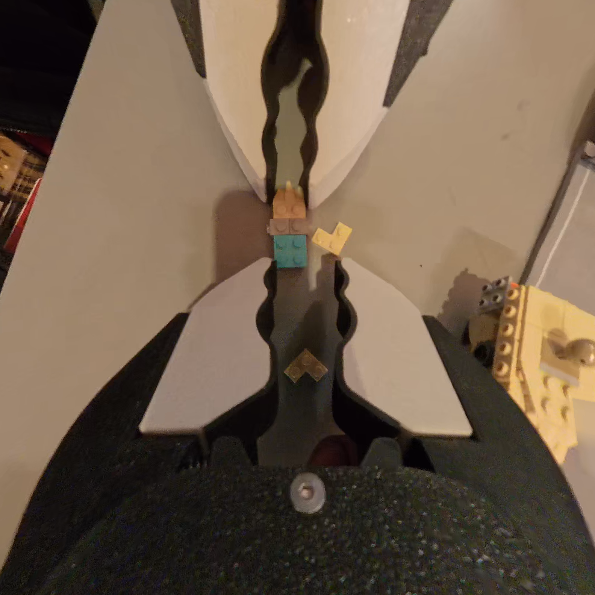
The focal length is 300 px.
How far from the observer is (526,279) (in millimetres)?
159

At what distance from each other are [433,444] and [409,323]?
0.037 metres

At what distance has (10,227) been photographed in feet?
0.631

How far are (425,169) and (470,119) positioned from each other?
0.039m

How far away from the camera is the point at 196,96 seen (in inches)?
6.13

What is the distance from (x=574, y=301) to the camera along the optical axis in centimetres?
15.9

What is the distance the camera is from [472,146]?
0.161 meters

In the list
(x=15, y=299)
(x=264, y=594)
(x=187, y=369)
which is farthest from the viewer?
(x=15, y=299)

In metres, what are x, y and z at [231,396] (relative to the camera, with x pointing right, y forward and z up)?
(-0.015, 0.070, -0.022)

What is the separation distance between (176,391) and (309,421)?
10.2 centimetres

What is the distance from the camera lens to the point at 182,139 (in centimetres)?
15.6

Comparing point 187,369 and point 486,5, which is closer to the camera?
point 187,369

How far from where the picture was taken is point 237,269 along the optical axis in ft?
0.517

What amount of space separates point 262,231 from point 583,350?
0.454 feet

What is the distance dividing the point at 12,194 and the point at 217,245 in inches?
5.54

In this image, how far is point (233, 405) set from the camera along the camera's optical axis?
0.068m

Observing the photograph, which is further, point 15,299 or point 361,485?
point 15,299

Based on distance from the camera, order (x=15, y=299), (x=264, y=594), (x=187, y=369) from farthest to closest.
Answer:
(x=15, y=299) → (x=187, y=369) → (x=264, y=594)

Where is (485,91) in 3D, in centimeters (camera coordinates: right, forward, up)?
(10.4, 16.1, 11.5)

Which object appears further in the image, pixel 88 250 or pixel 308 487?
pixel 88 250

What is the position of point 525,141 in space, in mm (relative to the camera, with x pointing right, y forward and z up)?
(127, 161, 87)

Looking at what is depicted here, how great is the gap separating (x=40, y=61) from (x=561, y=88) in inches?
12.31

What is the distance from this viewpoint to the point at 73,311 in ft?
0.506
